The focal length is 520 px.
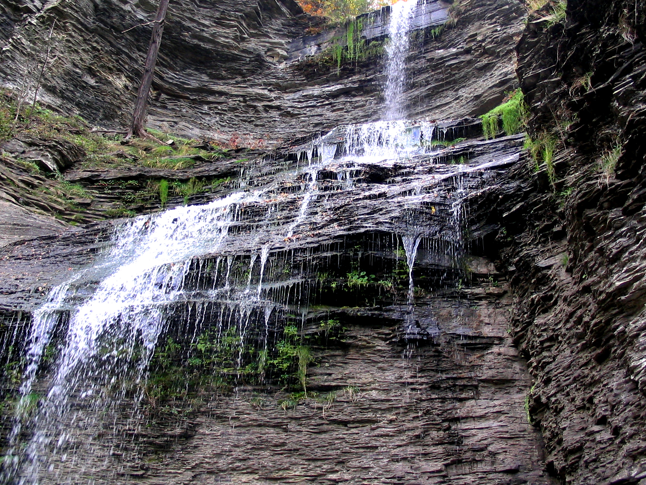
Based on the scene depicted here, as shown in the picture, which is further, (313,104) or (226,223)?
(313,104)

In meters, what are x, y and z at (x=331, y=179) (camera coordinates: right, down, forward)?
(0.19, -1.46, 12.09)

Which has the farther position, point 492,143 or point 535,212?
point 492,143

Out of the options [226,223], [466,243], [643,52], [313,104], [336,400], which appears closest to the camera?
[643,52]

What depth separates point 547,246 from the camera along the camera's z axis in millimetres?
7979

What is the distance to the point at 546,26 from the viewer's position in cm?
895

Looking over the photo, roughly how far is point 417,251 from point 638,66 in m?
4.12

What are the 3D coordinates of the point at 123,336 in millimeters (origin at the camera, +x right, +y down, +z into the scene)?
(-3349, 1581, 8727)

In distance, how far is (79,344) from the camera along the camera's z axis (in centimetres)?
870

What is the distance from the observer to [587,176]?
271 inches

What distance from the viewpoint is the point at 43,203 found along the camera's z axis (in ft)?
43.8

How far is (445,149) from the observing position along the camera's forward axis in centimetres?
1257

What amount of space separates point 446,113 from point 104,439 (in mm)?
14244

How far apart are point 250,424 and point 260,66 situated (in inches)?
738

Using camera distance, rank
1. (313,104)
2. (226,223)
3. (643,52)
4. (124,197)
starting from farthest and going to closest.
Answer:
(313,104) → (124,197) → (226,223) → (643,52)

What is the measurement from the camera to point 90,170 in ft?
50.5

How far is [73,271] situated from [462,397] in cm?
760

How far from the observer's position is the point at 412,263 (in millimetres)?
8903

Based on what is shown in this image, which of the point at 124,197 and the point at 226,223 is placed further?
the point at 124,197

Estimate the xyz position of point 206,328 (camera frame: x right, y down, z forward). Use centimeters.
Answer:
(-191, 141, 855)

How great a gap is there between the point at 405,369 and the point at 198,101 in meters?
17.3

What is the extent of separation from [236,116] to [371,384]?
16191 mm

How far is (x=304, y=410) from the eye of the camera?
25.6 feet
